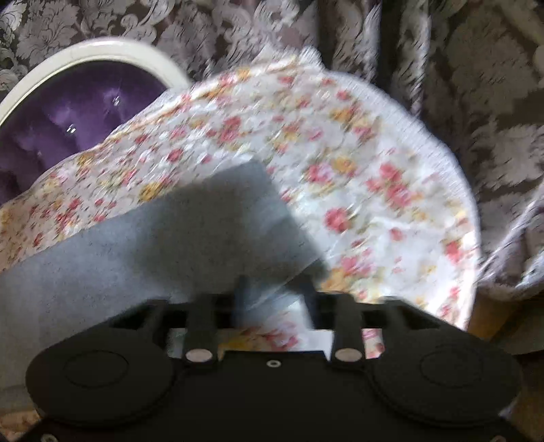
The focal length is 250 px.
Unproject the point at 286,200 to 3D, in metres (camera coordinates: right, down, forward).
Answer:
(0.011, -0.019, 0.235)

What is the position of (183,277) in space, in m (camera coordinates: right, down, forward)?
(-0.075, 0.046, 0.195)

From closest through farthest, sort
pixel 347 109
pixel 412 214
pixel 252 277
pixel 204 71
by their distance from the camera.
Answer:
1. pixel 252 277
2. pixel 412 214
3. pixel 347 109
4. pixel 204 71

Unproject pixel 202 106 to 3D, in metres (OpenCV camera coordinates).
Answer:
(-0.115, -0.184, 0.365)

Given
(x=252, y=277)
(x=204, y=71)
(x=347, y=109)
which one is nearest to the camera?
(x=252, y=277)

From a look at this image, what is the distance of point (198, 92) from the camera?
378 mm

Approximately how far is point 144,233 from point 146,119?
0.250 metres

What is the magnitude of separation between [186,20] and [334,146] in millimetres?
385

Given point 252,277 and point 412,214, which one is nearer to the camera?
point 252,277

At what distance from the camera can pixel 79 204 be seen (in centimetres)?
27.9

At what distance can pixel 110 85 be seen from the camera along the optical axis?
33.3 cm

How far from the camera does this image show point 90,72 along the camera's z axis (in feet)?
0.987

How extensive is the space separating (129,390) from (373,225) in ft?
0.705

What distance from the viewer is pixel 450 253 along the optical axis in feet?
0.646

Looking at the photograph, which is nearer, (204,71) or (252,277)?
(252,277)

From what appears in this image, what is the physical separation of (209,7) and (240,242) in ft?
1.473

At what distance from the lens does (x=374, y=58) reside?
1.176 ft

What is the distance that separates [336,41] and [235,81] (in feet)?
0.664

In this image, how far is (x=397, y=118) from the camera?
0.302 metres

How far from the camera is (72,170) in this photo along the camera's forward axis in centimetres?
33.4

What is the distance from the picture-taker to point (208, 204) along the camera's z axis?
23.6 cm

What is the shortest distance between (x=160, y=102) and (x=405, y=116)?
15.89 inches

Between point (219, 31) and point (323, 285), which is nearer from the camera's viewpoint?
point (323, 285)
